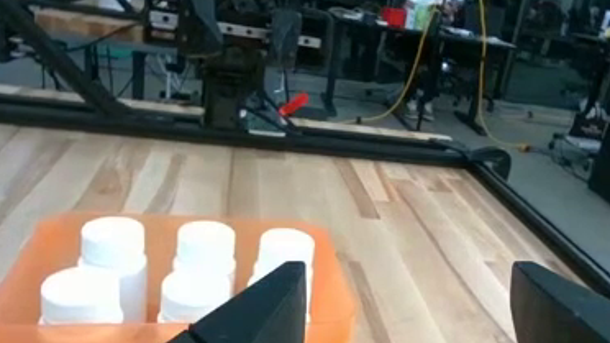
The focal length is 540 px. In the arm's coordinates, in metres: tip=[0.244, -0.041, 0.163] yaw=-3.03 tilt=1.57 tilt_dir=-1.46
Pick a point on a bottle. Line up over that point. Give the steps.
Bottle: pixel (113, 233)
Going straight down, the gripper lands: below the picture
Gap right in the picture ≈ -0.137 m
Gap up in the picture ≈ 0.164 m
Picture right, in the arm's axes = (cos(yaw), sin(yaw)) = (cos(-3.03), sin(-3.03)) = (-0.994, -0.111)
Picture up, in the arm's axes = (-sin(yaw), cos(yaw)) = (0.111, -0.994)
Move = gap right × picture right + gap up × picture up = -0.137 × (-0.994, -0.111) + 0.164 × (0.111, -0.994) = (0.154, -0.148) m
Target = tip + move = (0.244, -0.041) + (0.154, -0.148) = (0.398, -0.189) m
Distance to move = √(0.154² + (-0.148)²) = 0.214 m
Lined up before the move (within 0.02 m)? 0.214 ≥ 0.02, so no
